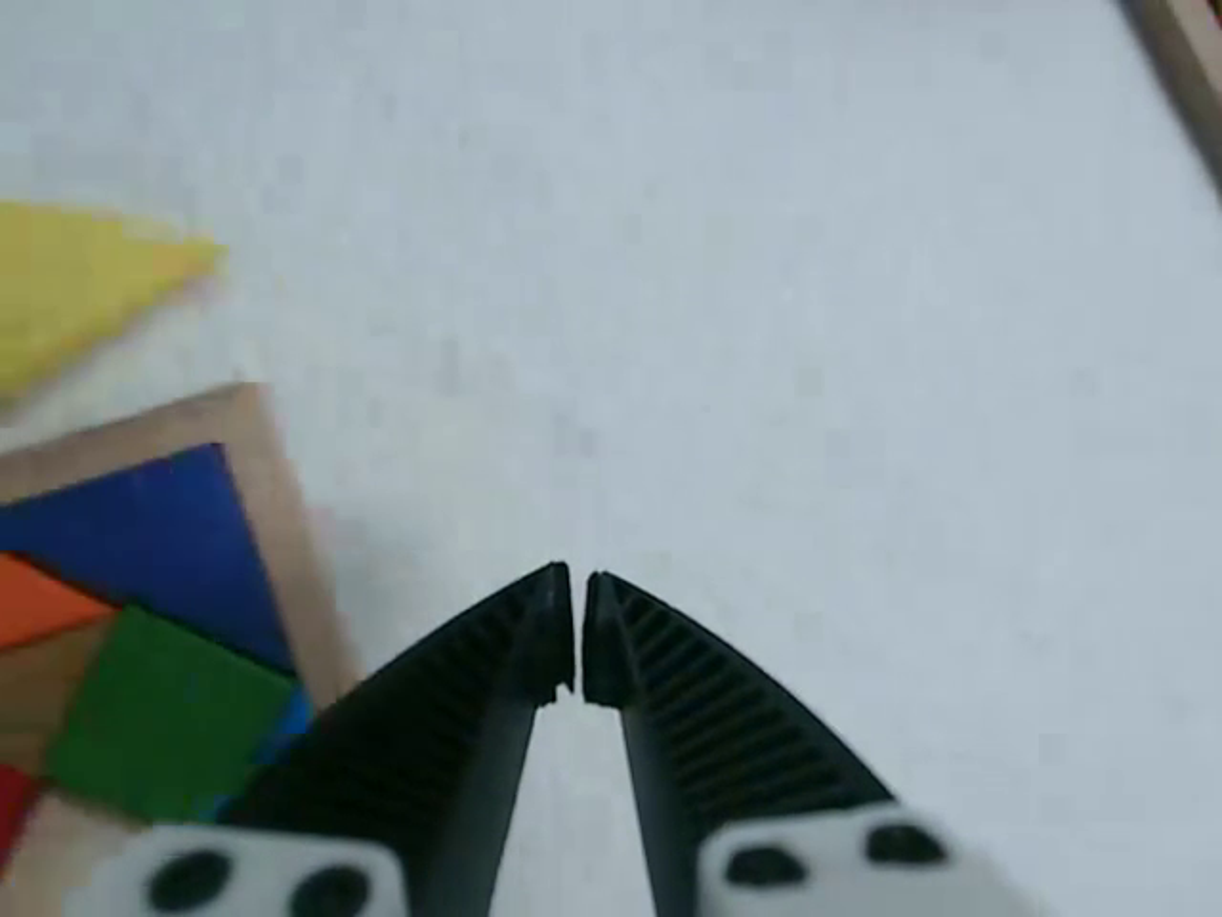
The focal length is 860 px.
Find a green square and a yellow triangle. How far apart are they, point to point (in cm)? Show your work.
Green square: at (172, 715), depth ≈ 16.7 cm
Yellow triangle: at (83, 272), depth ≈ 18.0 cm
Difference across the image ≈ 9.1 cm
Depth difference = 18.0 - 16.7 = 1.3 cm
Distance = sqrt(difference across the image^2 + depth difference^2) = sqrt(9.1^2 + 1.3^2) = 9.2 cm
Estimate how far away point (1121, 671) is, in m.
0.19
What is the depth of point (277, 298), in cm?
18.1
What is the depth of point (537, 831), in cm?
17.7
